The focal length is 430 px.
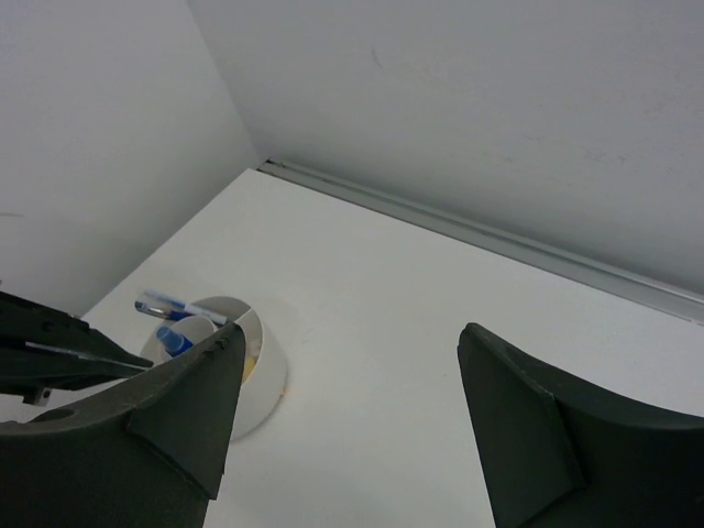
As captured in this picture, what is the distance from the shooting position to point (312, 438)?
46.8 cm

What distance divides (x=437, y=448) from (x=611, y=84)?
396 mm

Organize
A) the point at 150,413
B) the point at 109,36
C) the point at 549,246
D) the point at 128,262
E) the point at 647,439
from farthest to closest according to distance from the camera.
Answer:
the point at 128,262
the point at 109,36
the point at 549,246
the point at 150,413
the point at 647,439

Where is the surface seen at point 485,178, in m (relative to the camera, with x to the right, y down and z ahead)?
(0.176, -0.121, 0.591)

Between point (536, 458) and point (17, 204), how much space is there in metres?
0.778

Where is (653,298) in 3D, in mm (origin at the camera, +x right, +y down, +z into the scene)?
(343, 37, 495)

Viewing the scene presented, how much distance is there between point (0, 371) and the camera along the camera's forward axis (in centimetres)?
29.2

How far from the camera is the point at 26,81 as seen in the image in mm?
592

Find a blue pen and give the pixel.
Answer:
[176,306]

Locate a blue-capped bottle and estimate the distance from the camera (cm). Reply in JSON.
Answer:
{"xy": [173, 340], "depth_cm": 40.8}

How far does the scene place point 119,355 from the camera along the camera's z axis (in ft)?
1.161

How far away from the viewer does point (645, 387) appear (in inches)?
16.83

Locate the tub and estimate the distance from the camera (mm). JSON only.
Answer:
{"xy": [252, 380], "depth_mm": 431}

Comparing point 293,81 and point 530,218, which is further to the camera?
point 293,81

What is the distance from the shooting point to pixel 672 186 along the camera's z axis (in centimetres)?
44.2

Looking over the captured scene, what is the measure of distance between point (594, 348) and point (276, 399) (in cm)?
35.3

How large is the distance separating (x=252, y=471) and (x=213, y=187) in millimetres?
608

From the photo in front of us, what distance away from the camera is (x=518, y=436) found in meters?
0.096

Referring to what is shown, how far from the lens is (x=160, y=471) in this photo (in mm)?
84

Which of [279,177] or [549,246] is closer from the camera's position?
[549,246]
